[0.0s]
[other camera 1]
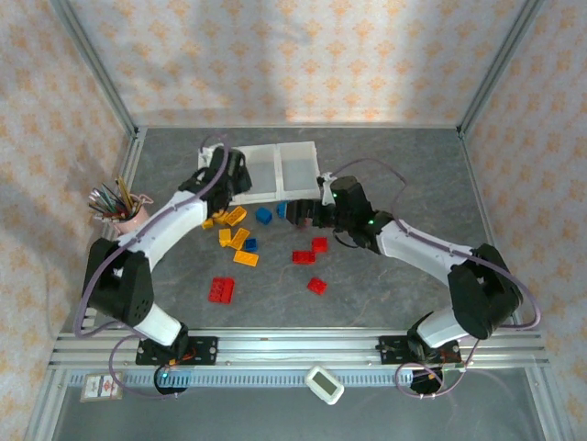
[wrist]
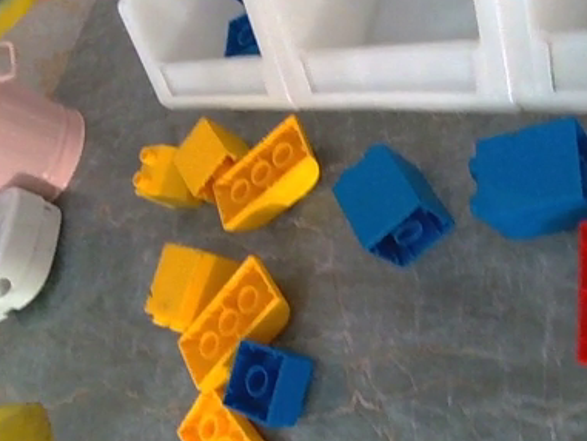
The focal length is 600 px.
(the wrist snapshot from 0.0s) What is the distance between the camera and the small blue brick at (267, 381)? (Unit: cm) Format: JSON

{"answer_cm": 27.6}

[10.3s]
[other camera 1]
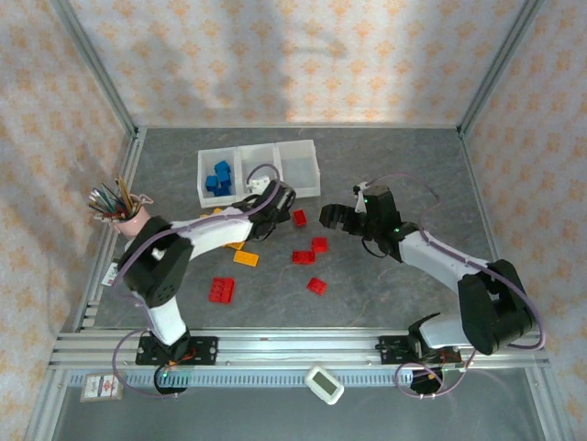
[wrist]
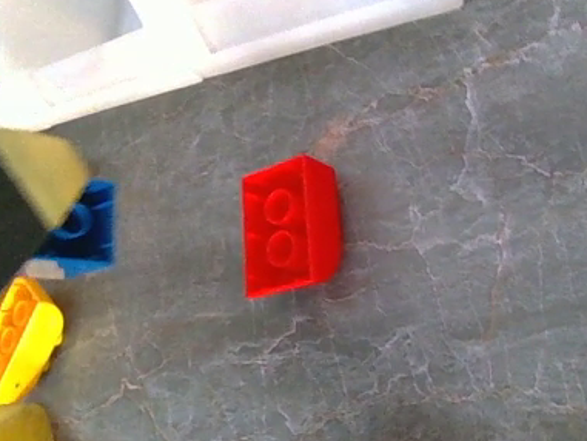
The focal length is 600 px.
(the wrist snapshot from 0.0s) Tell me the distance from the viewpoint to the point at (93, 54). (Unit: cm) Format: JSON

{"answer_cm": 55.7}

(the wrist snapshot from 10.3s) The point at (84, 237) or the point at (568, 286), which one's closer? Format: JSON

{"answer": "point at (568, 286)"}

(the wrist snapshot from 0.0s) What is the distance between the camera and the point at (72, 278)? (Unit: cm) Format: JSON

{"answer_cm": 45.9}

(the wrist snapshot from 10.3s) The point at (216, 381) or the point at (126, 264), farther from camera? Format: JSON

{"answer": "point at (126, 264)"}

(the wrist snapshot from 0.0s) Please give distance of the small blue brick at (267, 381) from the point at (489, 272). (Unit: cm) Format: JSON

{"answer_cm": 11.1}

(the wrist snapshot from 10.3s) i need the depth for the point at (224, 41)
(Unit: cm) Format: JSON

{"answer_cm": 24.0}

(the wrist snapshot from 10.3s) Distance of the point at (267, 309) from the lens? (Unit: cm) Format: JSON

{"answer_cm": 24.6}

